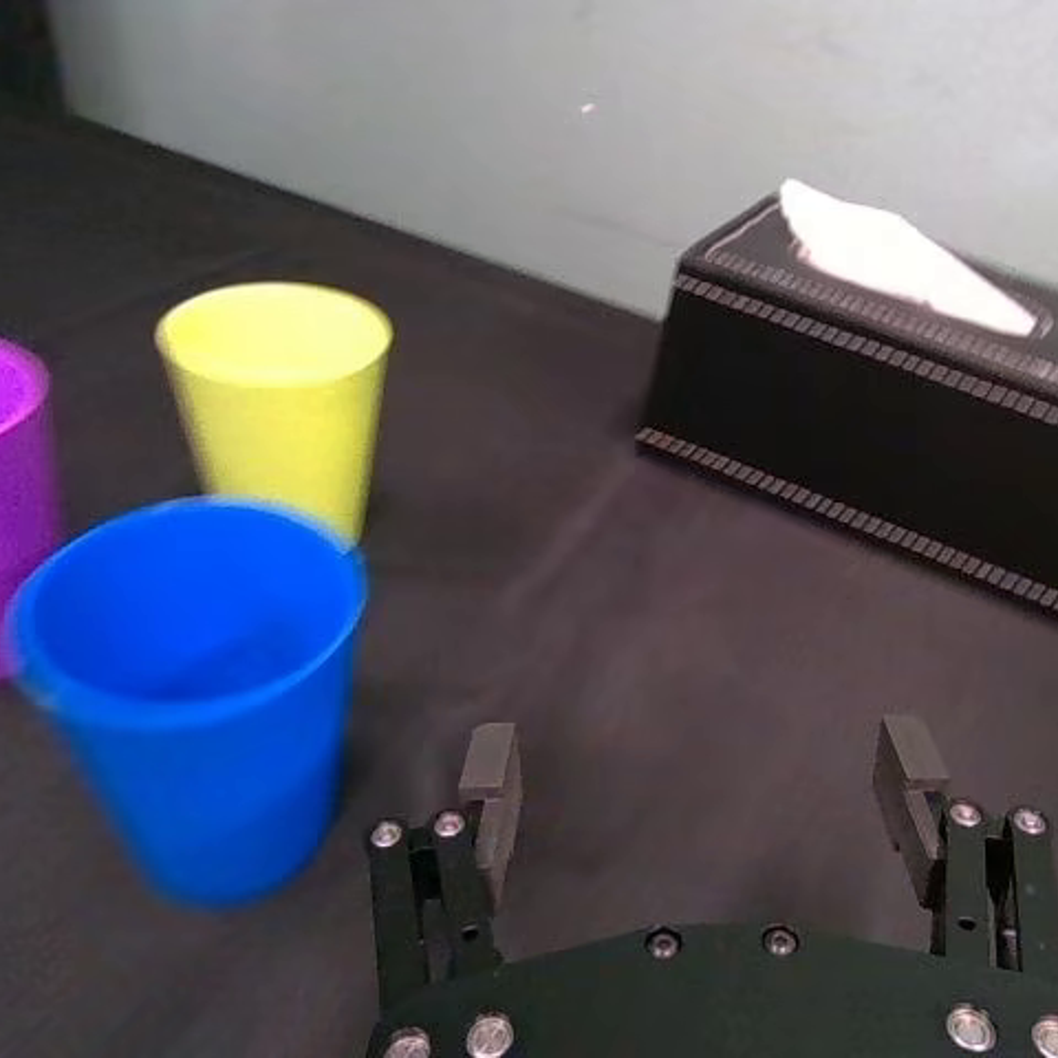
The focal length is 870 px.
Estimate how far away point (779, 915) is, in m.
0.234
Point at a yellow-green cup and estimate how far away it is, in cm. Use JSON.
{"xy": [281, 397], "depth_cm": 24.7}
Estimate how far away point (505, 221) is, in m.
0.819
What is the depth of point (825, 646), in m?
0.322
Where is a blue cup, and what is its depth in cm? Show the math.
Location: (195, 684)
Edges: (146, 876), (203, 497)
Span in the image = sqrt((203 - 146)^2 + (876 - 497)^2) = 383 px
True span: about 8.7 cm
Depth = focal length * true span / span in the image = 870 * 8.7 / 383 = 19.8 cm
